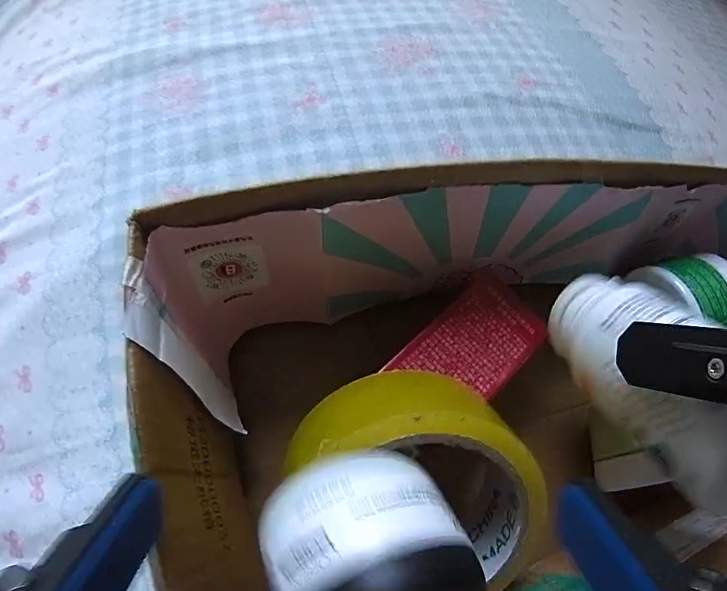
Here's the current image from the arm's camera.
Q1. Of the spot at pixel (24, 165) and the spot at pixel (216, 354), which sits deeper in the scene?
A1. spot at pixel (24, 165)

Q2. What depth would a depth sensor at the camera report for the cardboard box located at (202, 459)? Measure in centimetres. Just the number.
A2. 15.1

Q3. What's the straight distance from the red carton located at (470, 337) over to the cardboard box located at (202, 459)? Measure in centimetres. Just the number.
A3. 11.8

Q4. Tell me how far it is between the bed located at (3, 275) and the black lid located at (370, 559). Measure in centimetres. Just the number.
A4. 27.5

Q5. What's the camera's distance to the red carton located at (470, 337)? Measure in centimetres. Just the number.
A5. 19.5

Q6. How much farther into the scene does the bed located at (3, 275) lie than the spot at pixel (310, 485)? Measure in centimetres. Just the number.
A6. 10.9

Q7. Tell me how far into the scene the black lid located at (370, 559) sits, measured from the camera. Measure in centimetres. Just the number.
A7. 10.1

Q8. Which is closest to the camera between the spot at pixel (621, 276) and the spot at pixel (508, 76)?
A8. spot at pixel (621, 276)

